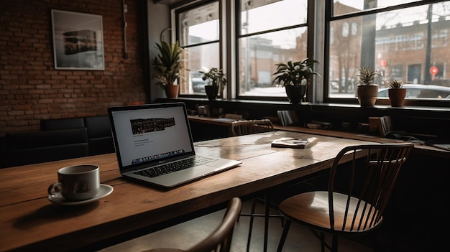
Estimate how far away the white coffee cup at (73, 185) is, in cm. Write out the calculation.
Edge pixels: (48, 187), (99, 187)
Actual size ≈ 16.1 cm
Size in the image = 99 - 48 = 51 px
Focal length ≈ 340 px
Distance from the camera = focal length × actual size / size in the image = 340 × 16.1 / 51 = 107.3 cm
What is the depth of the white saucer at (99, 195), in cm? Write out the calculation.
Edge pixels: (49, 201), (113, 190)
Actual size ≈ 20.4 cm
Size in the image = √((113 - 49)² + (201 - 190)²) = 65 px
Distance from the camera = focal length × actual size / size in the image = 340 × 20.4 / 65 = 106.7 cm
